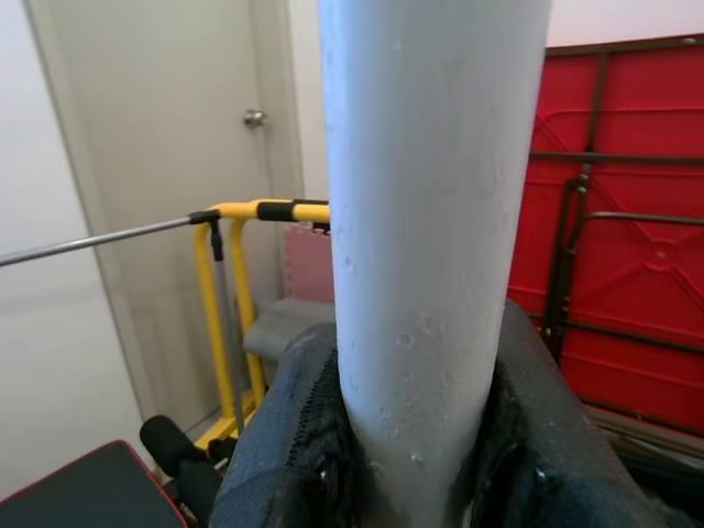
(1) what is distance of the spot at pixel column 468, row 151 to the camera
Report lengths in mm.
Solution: The camera is 61 mm from the spot at pixel column 468, row 151.
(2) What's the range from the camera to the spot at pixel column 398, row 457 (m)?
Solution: About 0.065 m from the camera.
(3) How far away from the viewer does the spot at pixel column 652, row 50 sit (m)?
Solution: Its depth is about 0.832 m.
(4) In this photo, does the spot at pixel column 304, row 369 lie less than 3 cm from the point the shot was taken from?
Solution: no
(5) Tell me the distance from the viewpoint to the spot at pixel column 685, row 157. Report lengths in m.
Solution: About 0.848 m.
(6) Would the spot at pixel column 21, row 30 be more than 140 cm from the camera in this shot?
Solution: no
